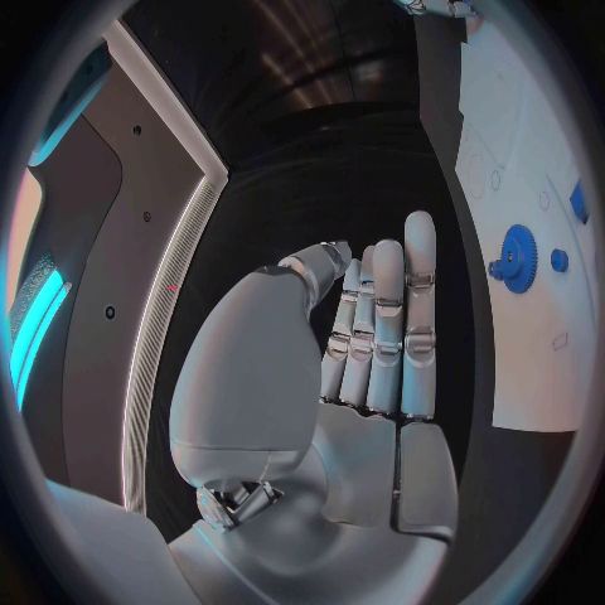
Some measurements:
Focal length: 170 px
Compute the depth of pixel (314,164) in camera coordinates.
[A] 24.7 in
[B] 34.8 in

[B] 34.8 in

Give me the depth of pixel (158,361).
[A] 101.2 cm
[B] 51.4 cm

[A] 101.2 cm

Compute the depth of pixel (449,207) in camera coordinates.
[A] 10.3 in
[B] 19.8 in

[B] 19.8 in

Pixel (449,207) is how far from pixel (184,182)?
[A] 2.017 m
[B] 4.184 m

[A] 2.017 m

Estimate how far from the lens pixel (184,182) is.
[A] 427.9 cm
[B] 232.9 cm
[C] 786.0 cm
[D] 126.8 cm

[D] 126.8 cm

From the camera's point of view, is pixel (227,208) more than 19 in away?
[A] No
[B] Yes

[B] Yes

